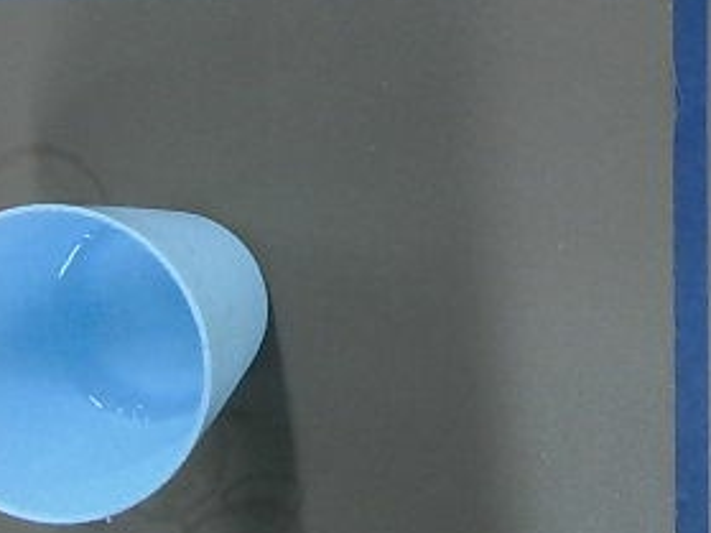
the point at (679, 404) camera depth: 34.6 centimetres
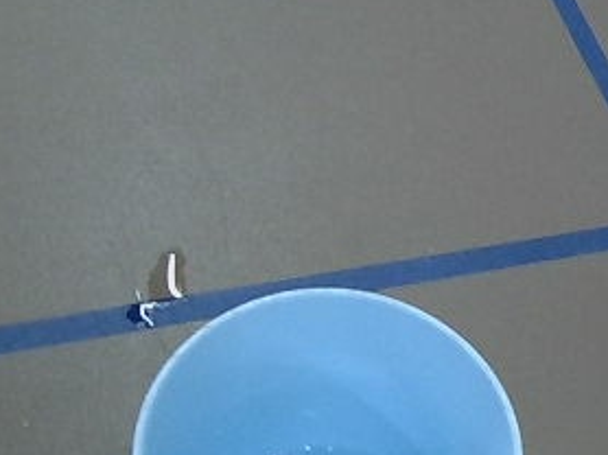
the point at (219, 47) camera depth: 40.0 centimetres
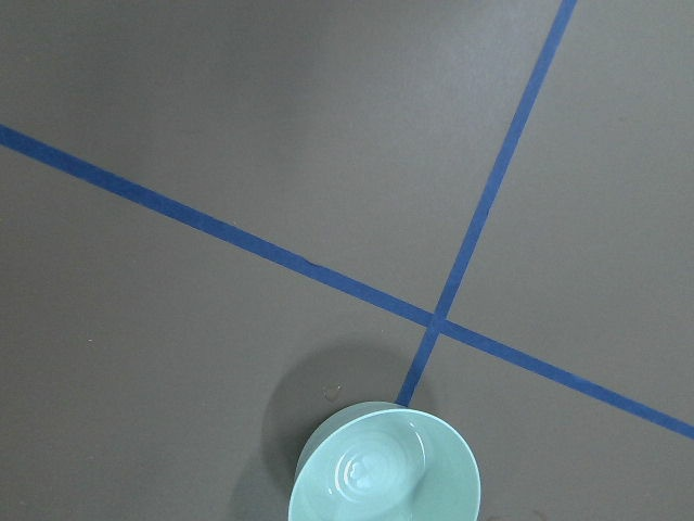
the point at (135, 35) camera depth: 25.5 centimetres
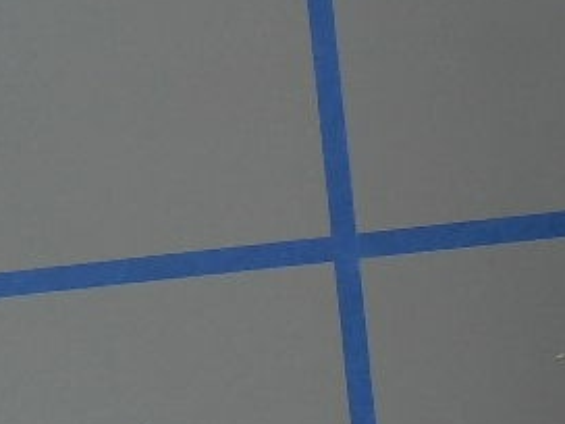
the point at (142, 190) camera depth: 39.4 centimetres
